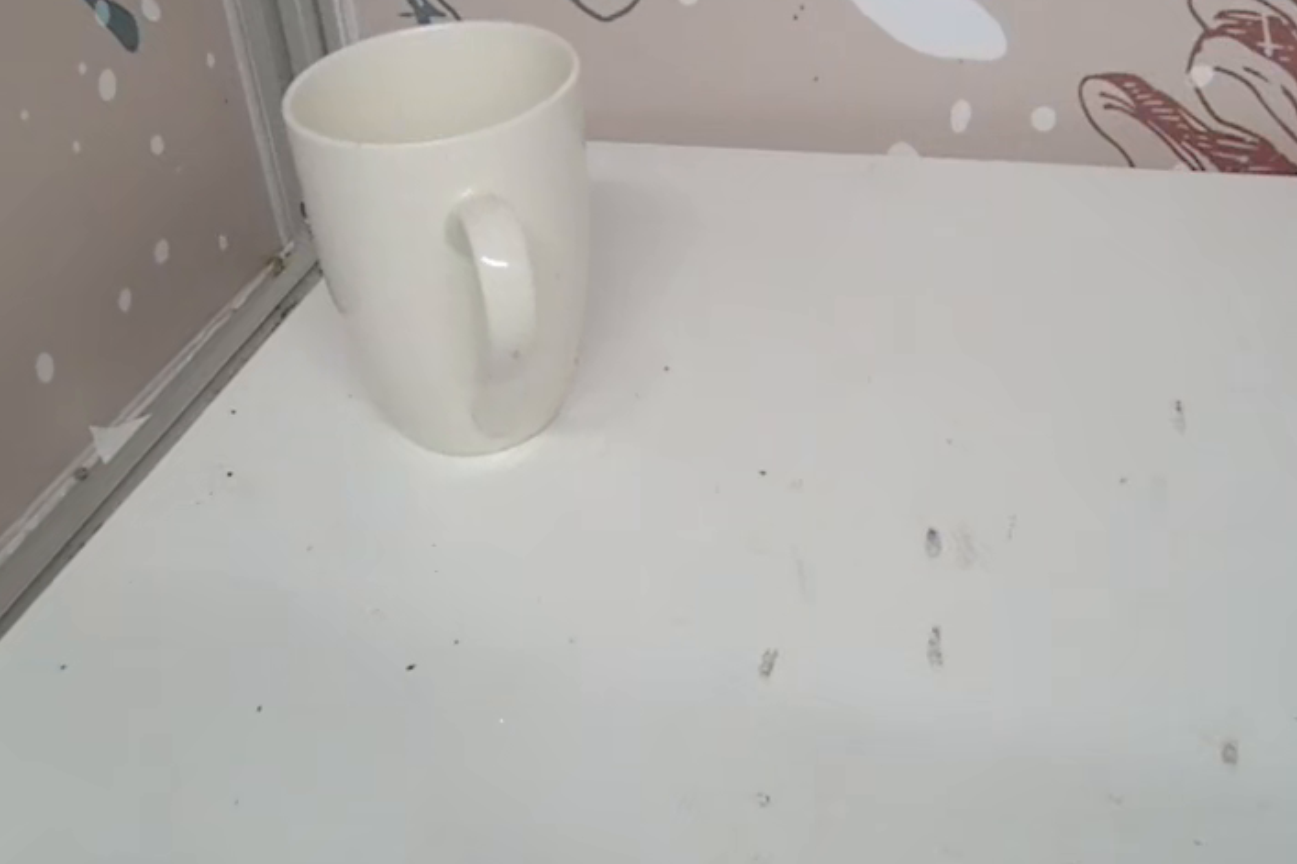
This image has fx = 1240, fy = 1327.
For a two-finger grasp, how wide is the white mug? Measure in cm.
Approx. 7.4 cm
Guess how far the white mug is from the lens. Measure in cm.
Approx. 32.2 cm
